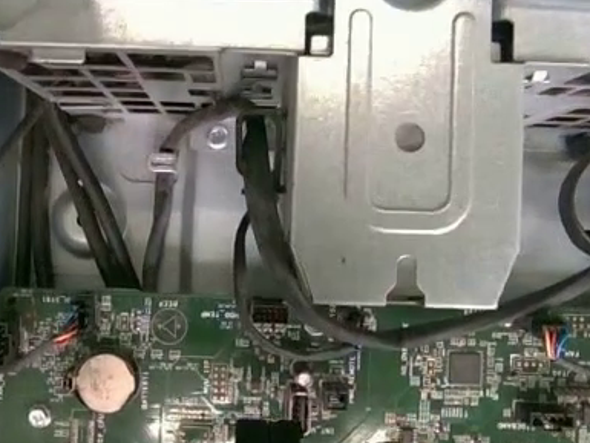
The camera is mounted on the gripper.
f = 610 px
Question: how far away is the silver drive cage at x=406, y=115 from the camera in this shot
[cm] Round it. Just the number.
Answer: 13

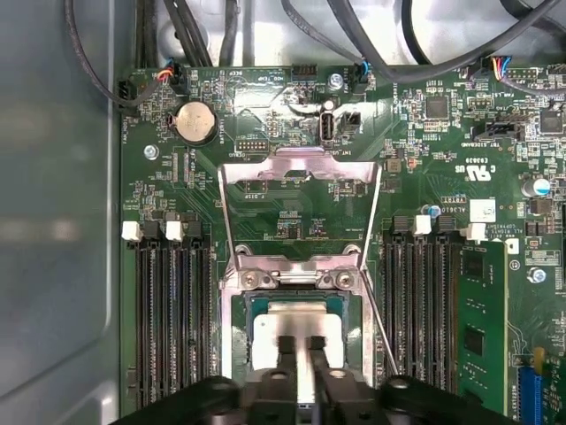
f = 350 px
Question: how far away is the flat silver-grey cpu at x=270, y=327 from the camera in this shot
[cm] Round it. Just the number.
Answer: 17

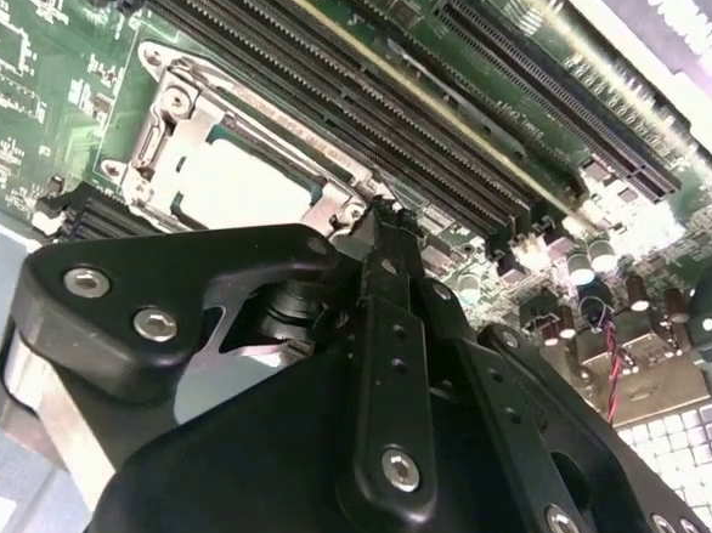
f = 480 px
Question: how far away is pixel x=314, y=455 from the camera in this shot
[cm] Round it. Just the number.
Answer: 7

